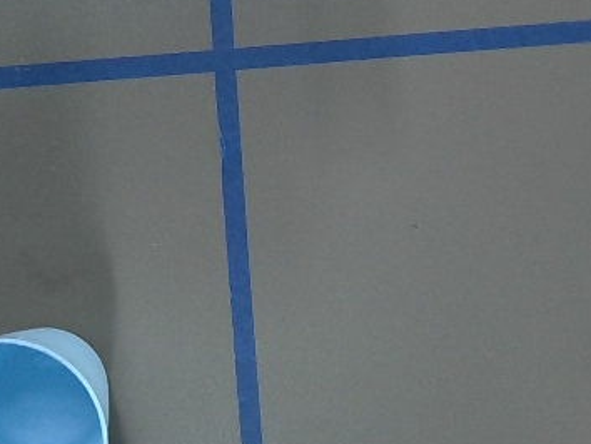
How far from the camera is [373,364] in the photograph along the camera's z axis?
1.202 feet

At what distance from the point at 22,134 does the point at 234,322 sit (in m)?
0.131

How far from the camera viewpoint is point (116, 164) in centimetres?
34.8

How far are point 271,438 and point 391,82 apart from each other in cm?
17.4

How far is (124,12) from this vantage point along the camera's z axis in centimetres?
34.5

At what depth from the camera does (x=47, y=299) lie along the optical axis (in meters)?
0.347

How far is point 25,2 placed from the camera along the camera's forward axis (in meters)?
0.339

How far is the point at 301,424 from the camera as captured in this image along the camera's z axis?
0.364 metres

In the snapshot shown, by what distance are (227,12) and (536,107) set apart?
5.83 inches

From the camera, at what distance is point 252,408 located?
36.1 centimetres

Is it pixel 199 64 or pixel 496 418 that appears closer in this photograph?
pixel 199 64

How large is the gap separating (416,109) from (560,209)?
81 mm

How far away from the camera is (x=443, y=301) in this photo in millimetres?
369

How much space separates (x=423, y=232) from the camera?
0.366 m

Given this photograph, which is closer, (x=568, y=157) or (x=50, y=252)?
(x=50, y=252)

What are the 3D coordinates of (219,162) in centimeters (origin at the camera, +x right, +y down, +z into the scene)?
(-3.5, -2.7, 35.3)

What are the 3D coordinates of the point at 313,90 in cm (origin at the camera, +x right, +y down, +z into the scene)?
(0.8, -6.0, 35.7)

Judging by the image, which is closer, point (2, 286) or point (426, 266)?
point (2, 286)

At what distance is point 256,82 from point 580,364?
20.0 centimetres

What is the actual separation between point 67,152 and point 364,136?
0.137 m

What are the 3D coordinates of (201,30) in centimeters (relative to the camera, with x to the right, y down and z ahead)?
(-4.3, -8.7, 35.0)
